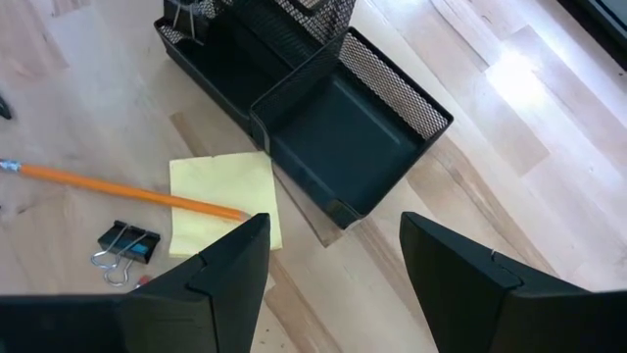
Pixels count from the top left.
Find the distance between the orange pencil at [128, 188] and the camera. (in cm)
22.8
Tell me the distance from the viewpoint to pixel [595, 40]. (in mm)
331
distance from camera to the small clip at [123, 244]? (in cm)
21.3
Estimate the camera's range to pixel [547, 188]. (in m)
0.276
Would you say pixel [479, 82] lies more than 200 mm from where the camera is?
Yes
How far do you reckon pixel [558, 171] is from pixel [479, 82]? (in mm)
106
